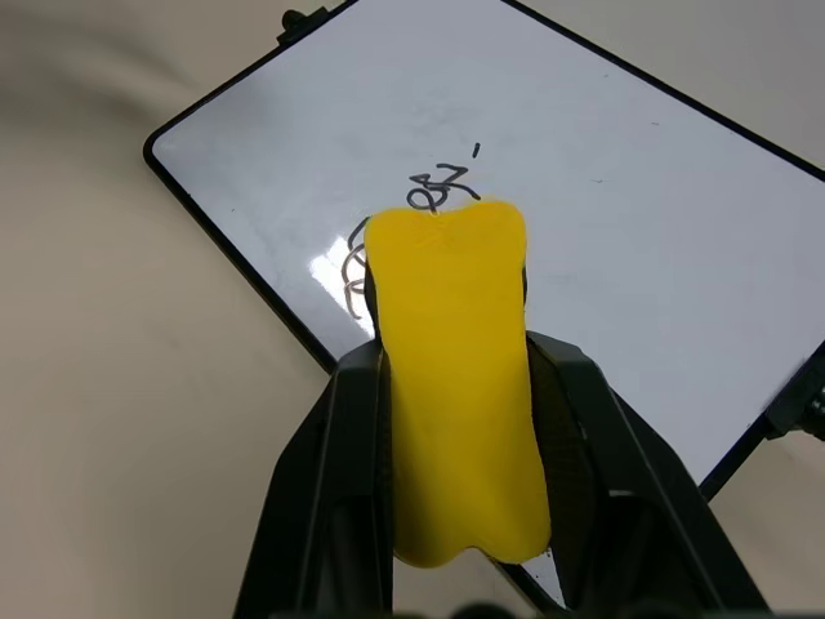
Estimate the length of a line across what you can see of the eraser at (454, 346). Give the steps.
True span ≈ 5.9 cm
Endpoints: (443, 212), (471, 547)
Apparent span = √((471 - 443)² + (547 - 212)²) = 336 px
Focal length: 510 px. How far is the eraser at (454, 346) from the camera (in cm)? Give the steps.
Distance = focal length × true span / apparent span = 510 × 5.9 / 336 = 9.0 cm
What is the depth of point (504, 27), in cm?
24.0
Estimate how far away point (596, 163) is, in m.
0.202
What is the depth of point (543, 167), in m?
0.204
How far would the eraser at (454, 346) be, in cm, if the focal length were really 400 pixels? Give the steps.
Distance = focal length × true span / apparent span = 400 × 5.9 / 336 = 7.0 cm
